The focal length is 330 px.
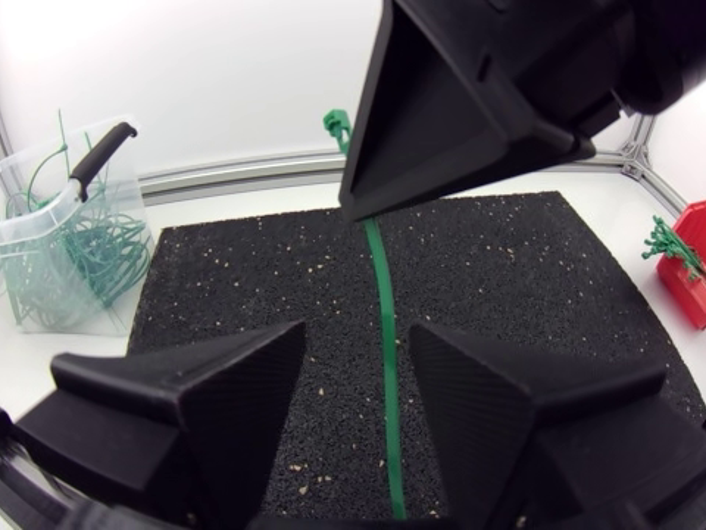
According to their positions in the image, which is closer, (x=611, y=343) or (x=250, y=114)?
(x=611, y=343)

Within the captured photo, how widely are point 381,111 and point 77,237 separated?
0.27 metres

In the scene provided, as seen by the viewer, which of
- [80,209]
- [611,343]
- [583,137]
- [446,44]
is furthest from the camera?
[611,343]

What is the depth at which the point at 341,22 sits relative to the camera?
361 millimetres

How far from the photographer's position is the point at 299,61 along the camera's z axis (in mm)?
392

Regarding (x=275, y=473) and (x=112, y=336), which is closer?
(x=275, y=473)

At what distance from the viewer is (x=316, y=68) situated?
15.89 inches

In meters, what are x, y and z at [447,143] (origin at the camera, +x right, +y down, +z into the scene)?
(0.020, -0.025, 0.065)

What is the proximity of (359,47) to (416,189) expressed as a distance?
424mm

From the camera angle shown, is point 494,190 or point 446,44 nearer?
point 446,44

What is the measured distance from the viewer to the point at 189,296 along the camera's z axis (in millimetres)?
319

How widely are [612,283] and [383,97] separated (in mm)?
419

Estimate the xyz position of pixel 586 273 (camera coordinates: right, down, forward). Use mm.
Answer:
(291, 16, 345)

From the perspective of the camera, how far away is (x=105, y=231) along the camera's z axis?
0.855 ft

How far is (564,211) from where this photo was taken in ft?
1.42

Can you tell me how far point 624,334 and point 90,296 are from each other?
0.55 m

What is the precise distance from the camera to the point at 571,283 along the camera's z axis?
1.096ft

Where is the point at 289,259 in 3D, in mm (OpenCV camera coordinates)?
(-70, -5, 359)

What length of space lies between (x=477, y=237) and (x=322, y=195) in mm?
223

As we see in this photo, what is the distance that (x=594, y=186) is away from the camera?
52.3 centimetres

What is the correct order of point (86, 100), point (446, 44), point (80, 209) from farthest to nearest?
point (86, 100), point (80, 209), point (446, 44)

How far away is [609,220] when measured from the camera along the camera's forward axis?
446 millimetres

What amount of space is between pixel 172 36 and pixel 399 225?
0.40m
